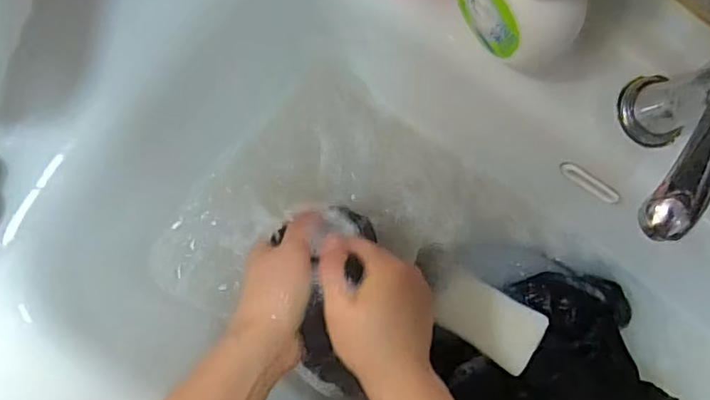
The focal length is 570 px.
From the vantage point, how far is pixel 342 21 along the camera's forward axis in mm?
473

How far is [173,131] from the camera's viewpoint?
17.97 inches

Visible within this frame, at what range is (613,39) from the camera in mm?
389

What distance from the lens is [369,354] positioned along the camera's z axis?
0.377 m

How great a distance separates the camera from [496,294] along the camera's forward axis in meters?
0.511

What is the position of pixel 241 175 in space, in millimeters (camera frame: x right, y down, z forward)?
(-95, -21, 499)

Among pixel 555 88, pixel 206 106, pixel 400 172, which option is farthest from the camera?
pixel 400 172

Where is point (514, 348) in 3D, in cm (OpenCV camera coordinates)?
(14.4, 13.2, 49.6)

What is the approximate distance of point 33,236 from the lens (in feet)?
1.350

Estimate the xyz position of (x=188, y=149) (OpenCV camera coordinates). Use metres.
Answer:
(-0.130, -0.041, 0.468)

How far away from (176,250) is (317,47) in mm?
205

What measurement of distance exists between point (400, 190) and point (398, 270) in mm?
131

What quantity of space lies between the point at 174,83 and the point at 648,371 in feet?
1.617

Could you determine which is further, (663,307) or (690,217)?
(663,307)

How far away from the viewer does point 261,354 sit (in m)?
0.364

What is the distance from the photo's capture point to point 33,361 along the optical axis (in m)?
0.404

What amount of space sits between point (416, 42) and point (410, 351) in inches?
9.88

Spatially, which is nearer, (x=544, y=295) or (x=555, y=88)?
(x=555, y=88)

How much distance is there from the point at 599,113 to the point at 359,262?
21.3 cm

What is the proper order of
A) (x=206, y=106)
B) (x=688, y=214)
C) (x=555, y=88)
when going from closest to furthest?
1. (x=688, y=214)
2. (x=555, y=88)
3. (x=206, y=106)

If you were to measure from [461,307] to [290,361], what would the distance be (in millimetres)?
182

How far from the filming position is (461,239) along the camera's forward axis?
20.20 inches

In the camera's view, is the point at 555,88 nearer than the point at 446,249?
Yes
